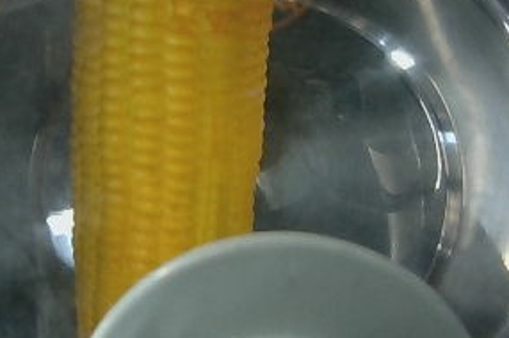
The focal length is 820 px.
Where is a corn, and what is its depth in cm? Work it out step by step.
Pixel: (173, 32)
Opposite edges: (75, 111), (262, 120)
Size in the image = √((262 − 75)² + (120 − 111)²) = 187 px
Physical size ≈ 4.8 cm
Depth = focal length × physical size ÷ size in the image = 820 × 4.8 ÷ 187 = 21.0 cm
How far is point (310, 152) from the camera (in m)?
0.263
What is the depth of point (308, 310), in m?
0.135
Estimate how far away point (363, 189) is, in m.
0.264
